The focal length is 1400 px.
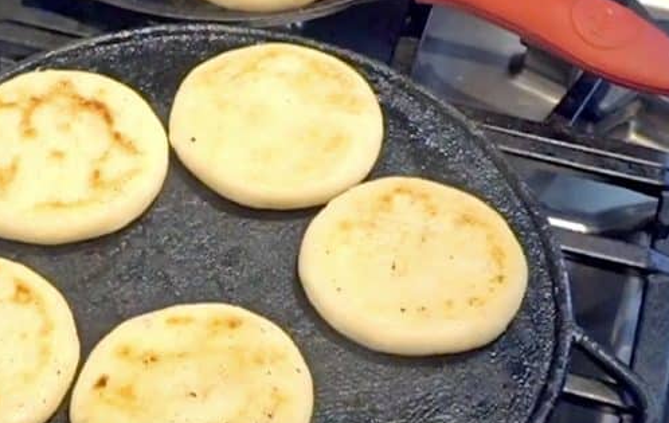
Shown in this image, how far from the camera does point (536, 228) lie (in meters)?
0.99

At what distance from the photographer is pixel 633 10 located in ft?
3.76

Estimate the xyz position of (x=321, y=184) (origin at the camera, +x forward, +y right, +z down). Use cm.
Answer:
(100, -1, -2)

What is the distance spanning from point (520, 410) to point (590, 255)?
15cm

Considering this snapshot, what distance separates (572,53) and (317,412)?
0.36m

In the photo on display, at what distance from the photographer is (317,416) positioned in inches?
35.4

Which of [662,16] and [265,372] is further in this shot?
[662,16]

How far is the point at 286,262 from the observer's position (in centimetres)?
98

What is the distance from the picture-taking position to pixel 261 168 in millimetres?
1003

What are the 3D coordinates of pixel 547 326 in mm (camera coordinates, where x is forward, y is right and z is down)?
(947, 144, 78)

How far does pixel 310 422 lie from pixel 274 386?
3 centimetres

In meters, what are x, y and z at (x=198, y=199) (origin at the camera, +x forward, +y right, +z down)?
(1.02, -0.10, -0.01)

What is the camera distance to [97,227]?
968 millimetres

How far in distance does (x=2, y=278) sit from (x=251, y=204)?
19cm

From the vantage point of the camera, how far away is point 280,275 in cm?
97

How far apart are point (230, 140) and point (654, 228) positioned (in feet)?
1.04

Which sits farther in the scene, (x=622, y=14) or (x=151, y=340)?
(x=622, y=14)

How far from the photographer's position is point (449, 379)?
925 mm

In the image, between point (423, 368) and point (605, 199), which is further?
point (605, 199)

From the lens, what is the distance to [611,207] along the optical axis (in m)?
1.10

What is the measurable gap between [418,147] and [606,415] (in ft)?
0.79
